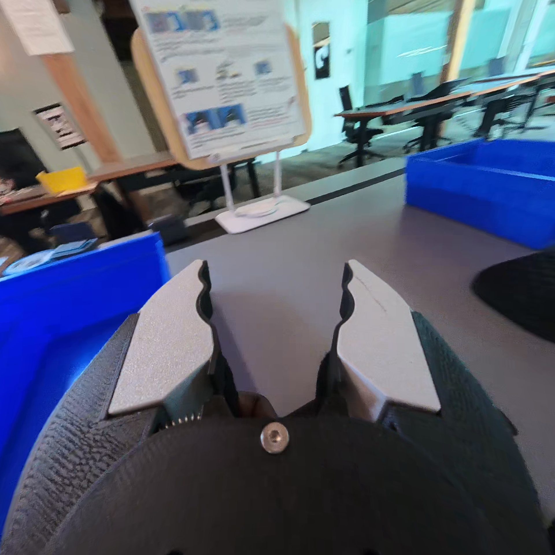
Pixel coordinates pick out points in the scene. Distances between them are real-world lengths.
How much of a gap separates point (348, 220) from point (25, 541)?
550 millimetres

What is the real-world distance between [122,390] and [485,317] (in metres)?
0.34

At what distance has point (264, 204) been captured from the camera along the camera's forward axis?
0.66 meters

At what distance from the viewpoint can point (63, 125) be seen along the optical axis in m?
2.06

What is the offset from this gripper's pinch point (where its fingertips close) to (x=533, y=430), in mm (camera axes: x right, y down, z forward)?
(196, 126, 34)

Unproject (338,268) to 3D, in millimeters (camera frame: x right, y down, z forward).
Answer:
(99, -14, 380)

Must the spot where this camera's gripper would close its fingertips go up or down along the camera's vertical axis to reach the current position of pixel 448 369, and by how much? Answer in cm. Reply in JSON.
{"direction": "down", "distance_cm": 3.6}

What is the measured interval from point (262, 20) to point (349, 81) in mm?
5706

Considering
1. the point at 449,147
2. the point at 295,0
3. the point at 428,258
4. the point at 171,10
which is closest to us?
the point at 428,258

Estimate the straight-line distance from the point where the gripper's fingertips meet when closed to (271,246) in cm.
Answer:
33.7

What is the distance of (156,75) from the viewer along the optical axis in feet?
1.37

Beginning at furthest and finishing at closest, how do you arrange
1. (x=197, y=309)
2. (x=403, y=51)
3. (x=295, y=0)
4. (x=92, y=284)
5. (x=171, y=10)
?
(x=403, y=51) → (x=295, y=0) → (x=171, y=10) → (x=92, y=284) → (x=197, y=309)

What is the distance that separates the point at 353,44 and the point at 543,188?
610.8 cm

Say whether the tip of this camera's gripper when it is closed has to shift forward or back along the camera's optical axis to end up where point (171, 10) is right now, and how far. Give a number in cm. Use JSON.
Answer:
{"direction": "forward", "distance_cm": 26.2}

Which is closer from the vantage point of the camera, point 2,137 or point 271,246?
point 271,246

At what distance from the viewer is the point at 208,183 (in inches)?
66.99

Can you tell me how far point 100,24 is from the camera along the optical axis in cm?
457.7

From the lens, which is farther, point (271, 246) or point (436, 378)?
point (271, 246)

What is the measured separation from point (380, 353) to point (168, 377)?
6.3 cm

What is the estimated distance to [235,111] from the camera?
0.48 meters

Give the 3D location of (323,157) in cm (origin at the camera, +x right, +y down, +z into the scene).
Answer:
(86.3, -222.3, 433.1)

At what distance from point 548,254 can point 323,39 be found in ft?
18.89

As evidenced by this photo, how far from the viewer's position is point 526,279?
0.28m

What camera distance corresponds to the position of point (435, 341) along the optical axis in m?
0.08

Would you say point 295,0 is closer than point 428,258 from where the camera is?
No

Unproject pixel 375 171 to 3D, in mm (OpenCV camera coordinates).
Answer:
(340, -367, 804)

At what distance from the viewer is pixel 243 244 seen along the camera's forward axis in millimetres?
501
